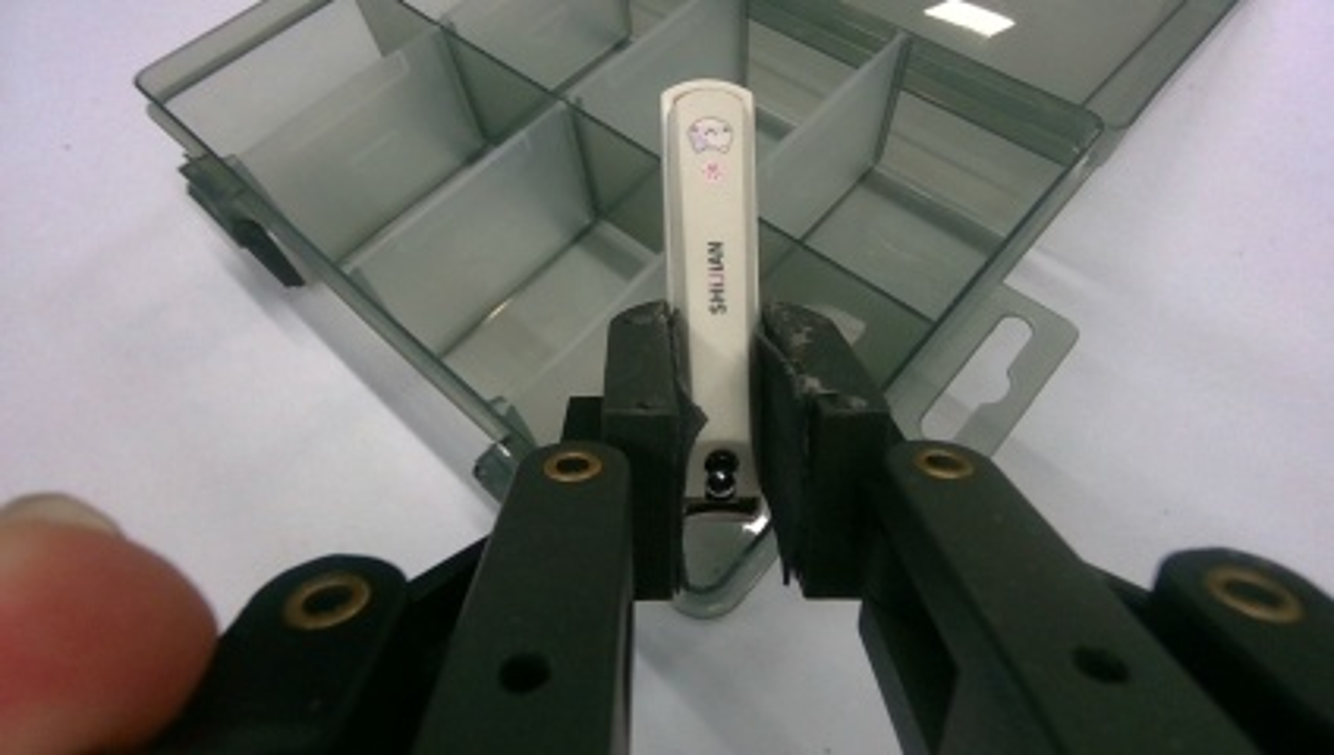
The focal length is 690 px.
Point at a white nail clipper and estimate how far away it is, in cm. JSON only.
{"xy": [706, 105], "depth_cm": 9.9}
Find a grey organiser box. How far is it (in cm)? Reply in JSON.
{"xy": [413, 133], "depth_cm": 18.5}
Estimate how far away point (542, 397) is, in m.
0.12
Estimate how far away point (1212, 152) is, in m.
0.19
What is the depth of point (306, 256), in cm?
14.6
